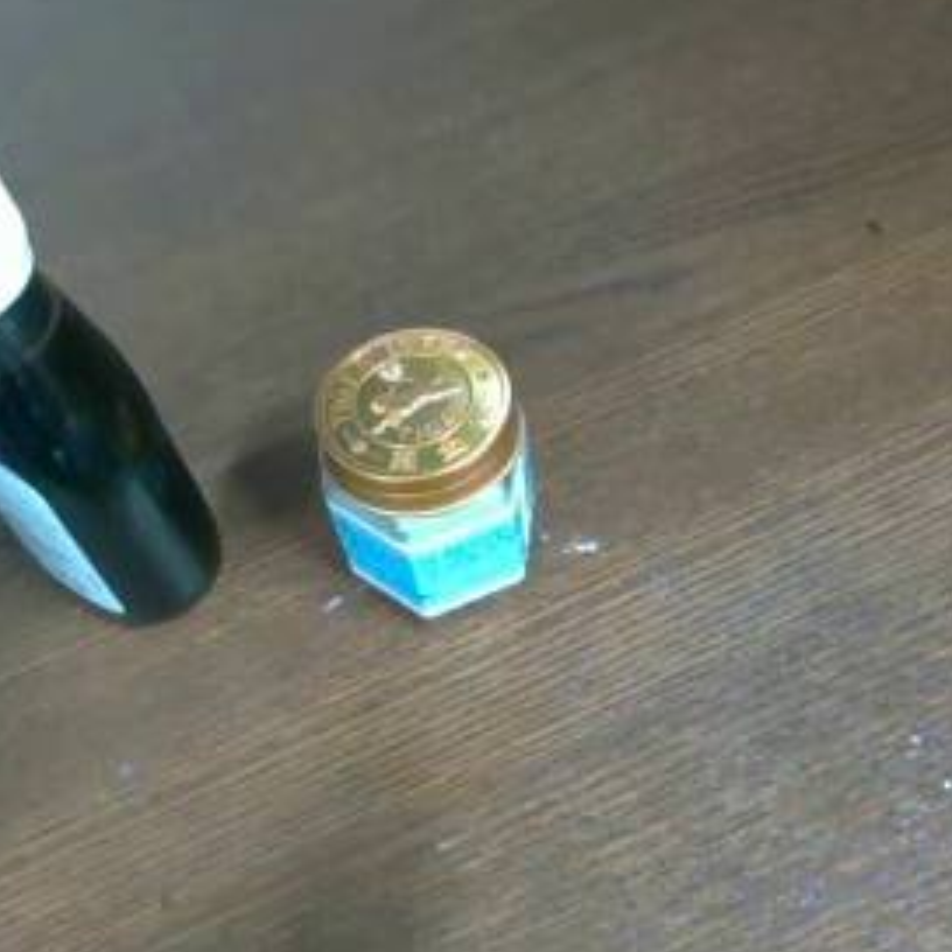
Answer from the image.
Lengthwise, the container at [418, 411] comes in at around 60 millimeters.
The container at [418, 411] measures 42 millimeters across.
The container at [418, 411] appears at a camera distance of 217 millimeters.
